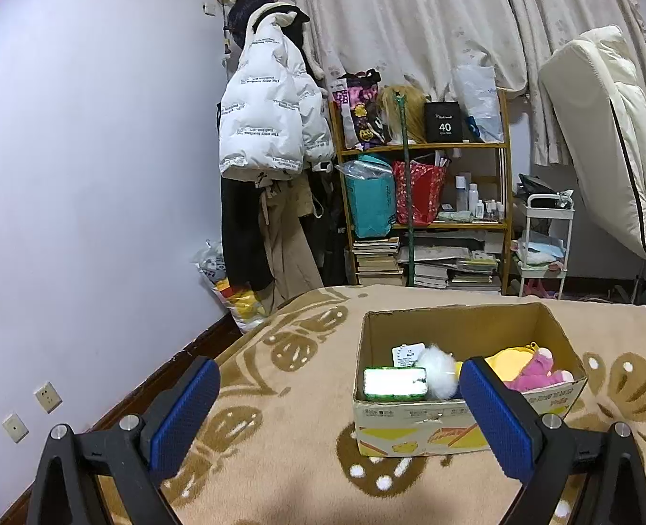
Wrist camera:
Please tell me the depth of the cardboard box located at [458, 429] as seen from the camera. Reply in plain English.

I'd estimate 227 mm.

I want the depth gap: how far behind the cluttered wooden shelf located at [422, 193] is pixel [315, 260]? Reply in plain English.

It's 207 mm deeper.

